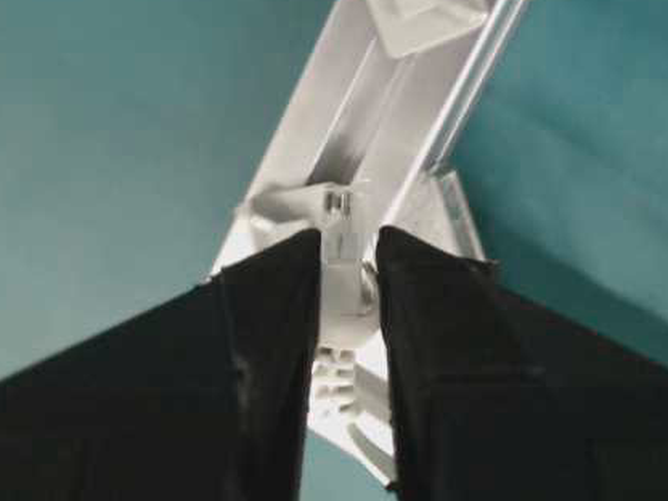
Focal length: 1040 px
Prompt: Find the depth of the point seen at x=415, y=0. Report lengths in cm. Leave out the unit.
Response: 18.6

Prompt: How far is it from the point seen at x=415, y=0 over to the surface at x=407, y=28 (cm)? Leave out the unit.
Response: 0.6

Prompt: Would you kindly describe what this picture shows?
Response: Two dark gripper fingers reach in from the bottom of the picture around a white part, with a pale, metallic-looking rail extending up behind it against a plain backdrop.

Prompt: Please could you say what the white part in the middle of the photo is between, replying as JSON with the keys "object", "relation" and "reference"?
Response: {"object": "white part", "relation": "between", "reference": "two dark gripper fingers"}

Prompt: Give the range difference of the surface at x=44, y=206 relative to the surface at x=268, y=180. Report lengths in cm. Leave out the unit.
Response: 5.7

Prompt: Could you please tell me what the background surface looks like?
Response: The background is a plain teal or blue-green surface.

